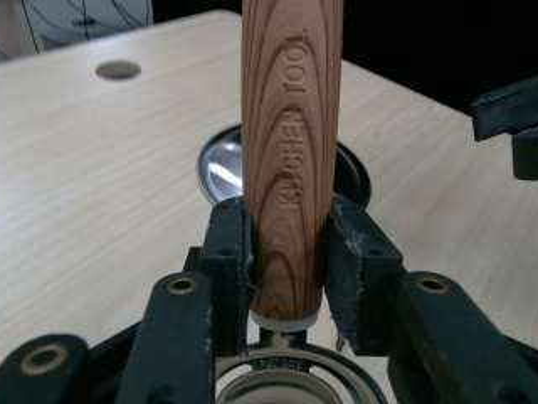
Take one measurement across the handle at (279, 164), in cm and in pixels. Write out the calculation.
Actual size ~ 2.3 cm
Edge pixels: (244, 164), (333, 166)
Size in the image = sqrt((333 - 244)**2 + (166 - 164)**2) = 89 px
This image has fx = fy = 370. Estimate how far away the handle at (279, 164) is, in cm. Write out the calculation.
Depth = focal length * actual size / size in the image = 370 * 2.3 / 89 = 9.6 cm
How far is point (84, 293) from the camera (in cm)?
21.8
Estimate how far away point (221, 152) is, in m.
0.319
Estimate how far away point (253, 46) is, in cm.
8.4
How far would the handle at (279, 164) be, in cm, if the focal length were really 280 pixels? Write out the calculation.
Depth = focal length * actual size / size in the image = 280 * 2.3 / 89 = 7.2 cm
